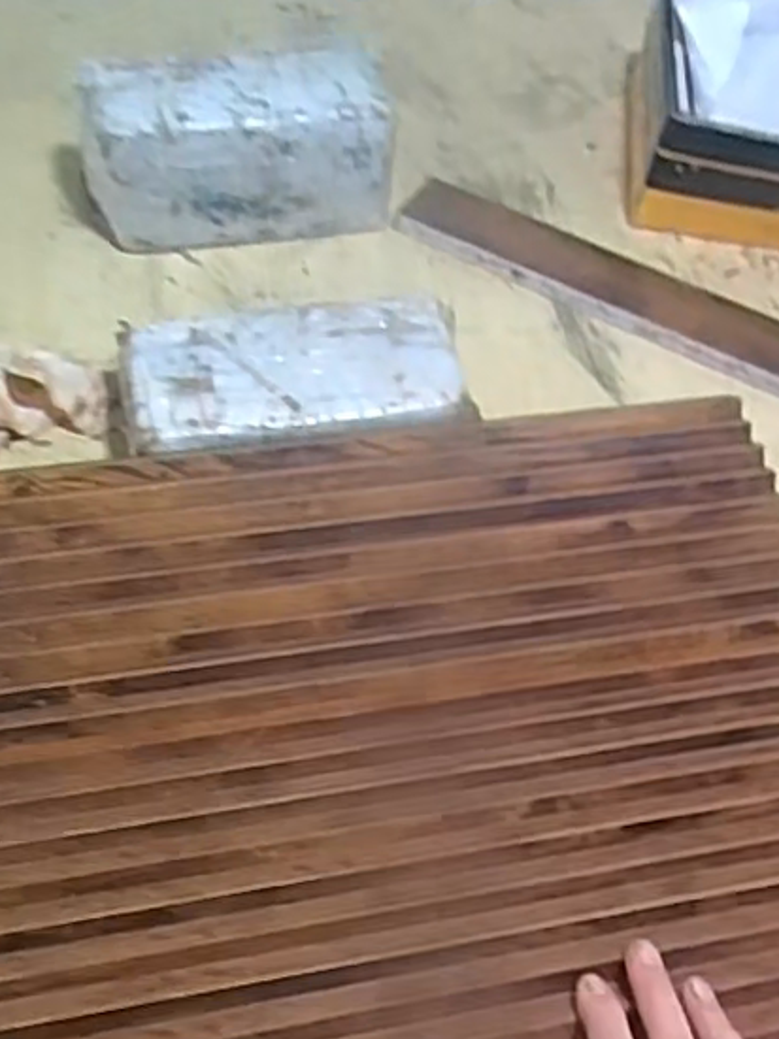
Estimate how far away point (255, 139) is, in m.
0.729
